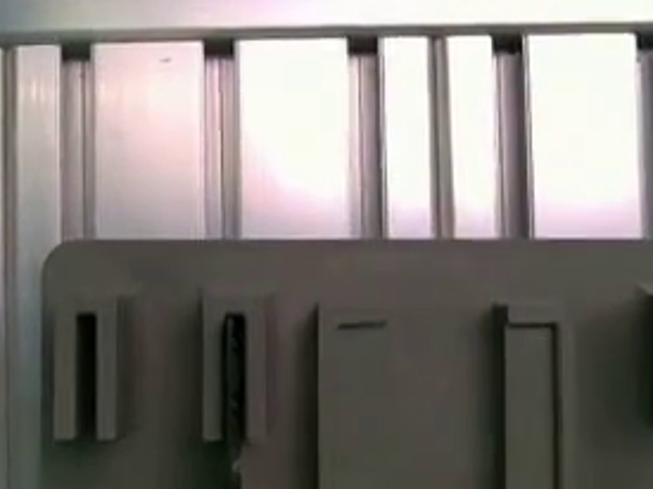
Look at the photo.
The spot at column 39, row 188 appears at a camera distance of 25.3 cm.
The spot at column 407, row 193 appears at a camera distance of 26.0 cm.
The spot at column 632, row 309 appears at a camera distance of 25.7 cm.
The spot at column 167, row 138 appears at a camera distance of 25.6 cm.
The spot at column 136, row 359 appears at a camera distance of 24.3 cm.
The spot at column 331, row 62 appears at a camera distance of 26.0 cm.
